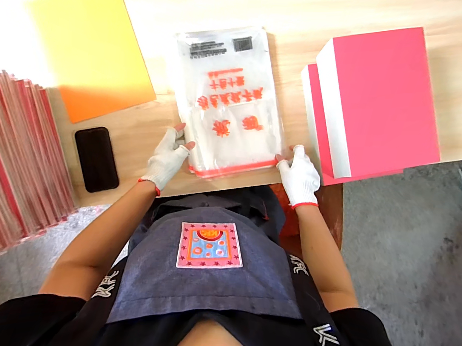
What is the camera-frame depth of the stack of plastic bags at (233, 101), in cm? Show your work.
Opposite edges: (216, 29), (238, 172)
Actual size across the view: about 35.5 cm
Size in pixels = sqrt((238 - 216)^2 + (172 - 29)^2) = 145 px
Focal length: about 220 px
Distance = focal length * actual size / size in pixels = 220 * 35.5 / 145 = 53.9 cm
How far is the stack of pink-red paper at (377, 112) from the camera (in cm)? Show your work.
Opposite edges: (367, 33), (387, 172)
Actual size across the view: about 31.9 cm
Size in pixels = sqrt((387 - 367)^2 + (172 - 33)^2) = 140 px
Distance = focal length * actual size / size in pixels = 220 * 31.9 / 140 = 50.1 cm
